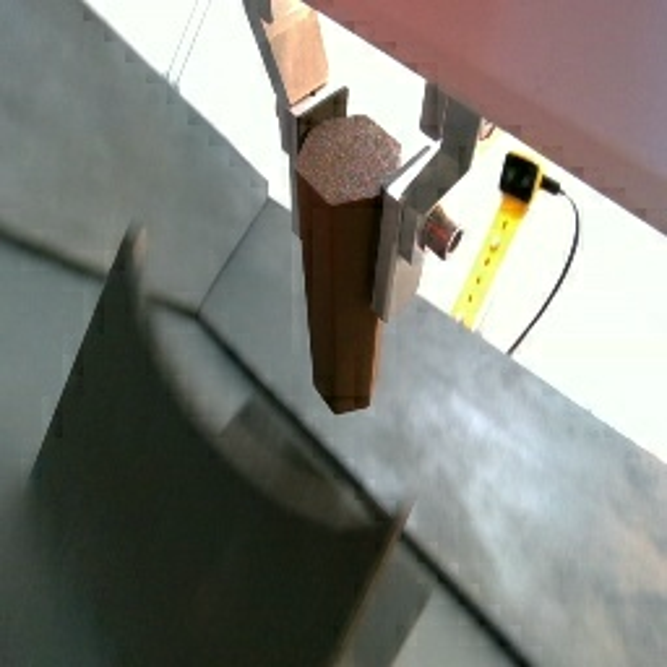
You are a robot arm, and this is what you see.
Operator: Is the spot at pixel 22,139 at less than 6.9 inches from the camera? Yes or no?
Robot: No.
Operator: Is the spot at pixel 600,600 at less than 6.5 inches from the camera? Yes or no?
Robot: No.
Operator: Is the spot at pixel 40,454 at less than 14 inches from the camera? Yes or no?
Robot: Yes.
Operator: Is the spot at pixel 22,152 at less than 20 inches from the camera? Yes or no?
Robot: Yes.
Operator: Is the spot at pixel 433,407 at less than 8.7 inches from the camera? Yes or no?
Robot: No.
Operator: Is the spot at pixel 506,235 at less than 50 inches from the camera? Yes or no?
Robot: Yes.
